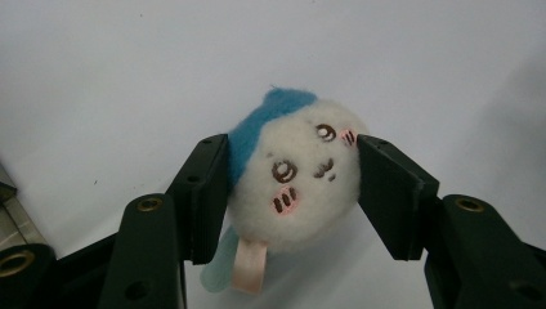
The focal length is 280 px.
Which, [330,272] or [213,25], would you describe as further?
[213,25]

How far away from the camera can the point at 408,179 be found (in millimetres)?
73

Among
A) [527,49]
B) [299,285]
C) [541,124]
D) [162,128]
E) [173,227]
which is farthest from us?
[527,49]

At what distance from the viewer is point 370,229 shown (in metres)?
0.143

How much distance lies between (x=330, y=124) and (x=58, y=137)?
15.0cm

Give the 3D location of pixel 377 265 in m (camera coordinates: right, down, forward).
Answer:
(0.051, 0.054, 0.135)

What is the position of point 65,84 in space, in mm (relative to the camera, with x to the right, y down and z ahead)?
(-126, -43, 168)

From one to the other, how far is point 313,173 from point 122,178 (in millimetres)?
109

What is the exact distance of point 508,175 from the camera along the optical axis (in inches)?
6.38

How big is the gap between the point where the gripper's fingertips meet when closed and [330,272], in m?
0.055

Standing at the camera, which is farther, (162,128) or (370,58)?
(370,58)

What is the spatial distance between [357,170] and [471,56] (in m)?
0.180

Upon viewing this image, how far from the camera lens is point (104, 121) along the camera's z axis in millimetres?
159

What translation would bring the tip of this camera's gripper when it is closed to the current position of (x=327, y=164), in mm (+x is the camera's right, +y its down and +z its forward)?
(7, -5, -27)

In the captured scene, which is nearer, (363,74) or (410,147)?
(410,147)

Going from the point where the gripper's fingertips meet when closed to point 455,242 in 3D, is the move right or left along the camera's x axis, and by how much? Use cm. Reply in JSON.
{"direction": "right", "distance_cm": 2.9}

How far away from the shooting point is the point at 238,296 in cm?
12.5

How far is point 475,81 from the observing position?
0.193 meters

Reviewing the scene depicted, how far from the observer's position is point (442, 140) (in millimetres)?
170

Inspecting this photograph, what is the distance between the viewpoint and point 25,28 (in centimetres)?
18.5

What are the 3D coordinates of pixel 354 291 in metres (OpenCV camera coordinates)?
(0.038, 0.064, 0.129)

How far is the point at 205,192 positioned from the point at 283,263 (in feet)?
0.261

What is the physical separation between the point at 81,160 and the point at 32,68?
0.077 metres

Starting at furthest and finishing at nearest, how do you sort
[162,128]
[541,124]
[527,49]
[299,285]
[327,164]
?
[527,49]
[541,124]
[162,128]
[299,285]
[327,164]

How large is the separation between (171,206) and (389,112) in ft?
0.500

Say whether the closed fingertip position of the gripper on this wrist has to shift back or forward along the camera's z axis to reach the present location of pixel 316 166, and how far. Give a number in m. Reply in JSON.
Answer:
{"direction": "back", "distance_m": 0.028}

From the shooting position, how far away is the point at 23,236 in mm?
129
